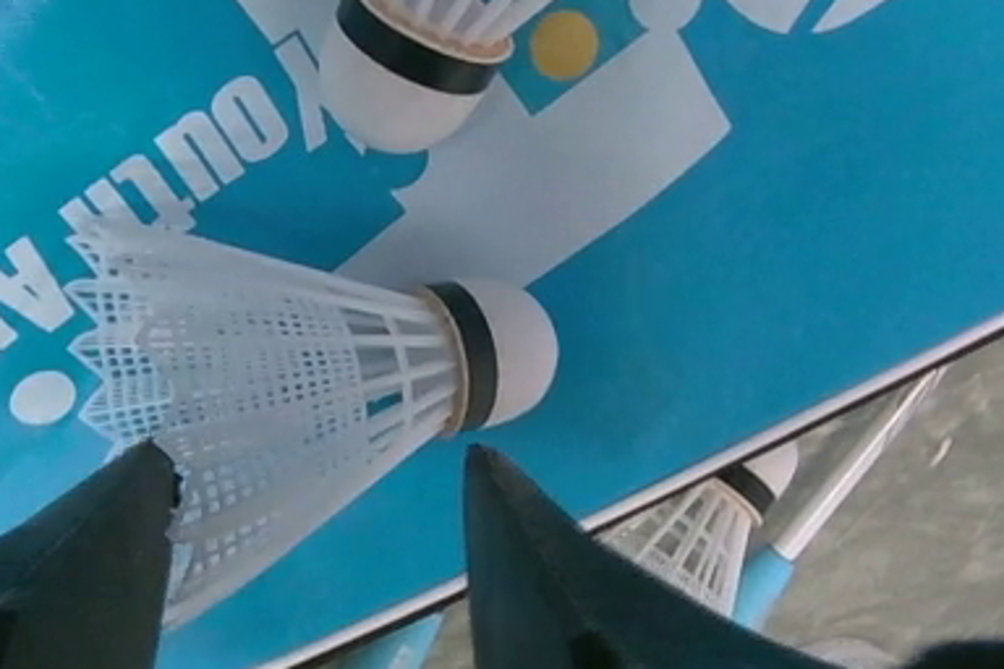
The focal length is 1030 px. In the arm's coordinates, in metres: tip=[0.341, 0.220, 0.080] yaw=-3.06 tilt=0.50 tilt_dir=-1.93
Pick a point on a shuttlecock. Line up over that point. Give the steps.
Shuttlecock: at (304, 375)
Spot straight below the gripper: (304, 447)
Offset right in the picture ~ 0.002 m
Offset up in the picture ~ 0.010 m
Picture right, in the arm's axes = (cos(yaw), sin(yaw)) = (cos(-3.06), sin(-3.06)) = (-0.997, -0.082)
Picture up, in the arm's axes = (-sin(yaw), cos(yaw)) = (0.082, -0.997)
Move = offset right * picture right + offset up * picture up = 0.002 * (-0.997, -0.082) + 0.010 * (0.082, -0.997) = (-0.001, -0.010) m
Goal = tip + move = (0.341, 0.220) + (-0.001, -0.010) = (0.340, 0.210) m
Length of the move = sqrt((-0.001)**2 + (-0.010)**2) = 0.010 m
Already lined up (within 0.02 m)? 0.010 < 0.02, so yes
